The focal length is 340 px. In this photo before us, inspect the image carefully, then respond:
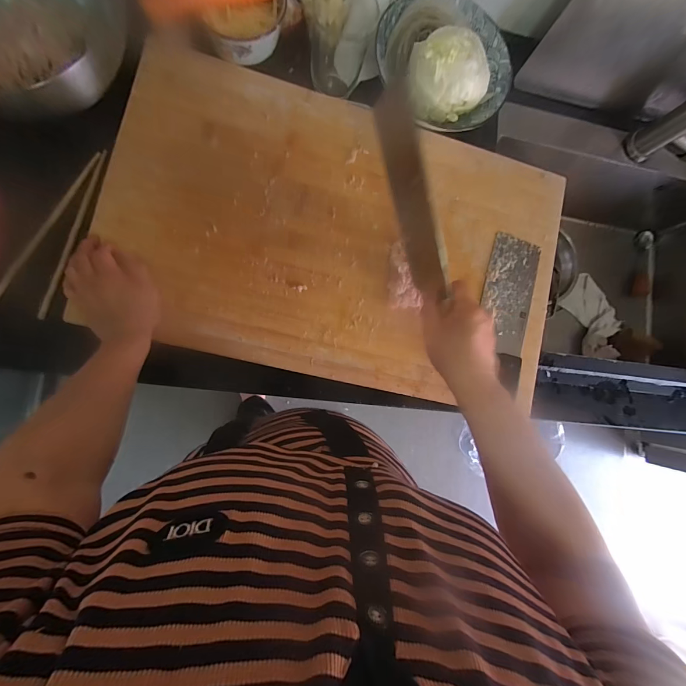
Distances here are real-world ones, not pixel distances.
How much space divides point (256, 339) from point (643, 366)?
0.63 meters

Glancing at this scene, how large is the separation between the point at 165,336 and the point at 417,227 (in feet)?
1.08

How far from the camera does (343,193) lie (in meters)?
0.48

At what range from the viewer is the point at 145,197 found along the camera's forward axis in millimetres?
438

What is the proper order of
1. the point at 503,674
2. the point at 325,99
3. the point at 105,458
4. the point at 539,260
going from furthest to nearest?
the point at 539,260 → the point at 325,99 → the point at 105,458 → the point at 503,674

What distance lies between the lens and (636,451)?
1.36m

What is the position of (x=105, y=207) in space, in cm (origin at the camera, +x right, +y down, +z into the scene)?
(-30.1, -17.1, 43.1)

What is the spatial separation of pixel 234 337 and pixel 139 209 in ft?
0.67

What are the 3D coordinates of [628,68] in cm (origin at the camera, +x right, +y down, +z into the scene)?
(43.9, -42.2, 52.3)

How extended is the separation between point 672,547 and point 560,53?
1.98 m

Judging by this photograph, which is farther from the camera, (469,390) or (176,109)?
(176,109)

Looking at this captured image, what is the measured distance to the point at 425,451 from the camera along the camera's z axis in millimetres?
1236

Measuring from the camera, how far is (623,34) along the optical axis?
18.64 inches

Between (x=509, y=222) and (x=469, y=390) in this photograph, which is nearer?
(x=469, y=390)

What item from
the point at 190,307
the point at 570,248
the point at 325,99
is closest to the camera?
the point at 190,307

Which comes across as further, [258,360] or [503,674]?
[258,360]

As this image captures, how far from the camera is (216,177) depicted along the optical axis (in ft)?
1.49

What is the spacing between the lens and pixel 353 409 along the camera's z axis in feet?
4.02

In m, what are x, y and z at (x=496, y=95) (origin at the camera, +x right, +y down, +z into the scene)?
(0.219, -0.353, 0.485)

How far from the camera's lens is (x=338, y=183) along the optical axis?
0.48 meters

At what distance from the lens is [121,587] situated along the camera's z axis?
0.497ft

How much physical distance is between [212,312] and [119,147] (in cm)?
23.8

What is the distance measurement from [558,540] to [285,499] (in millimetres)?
258
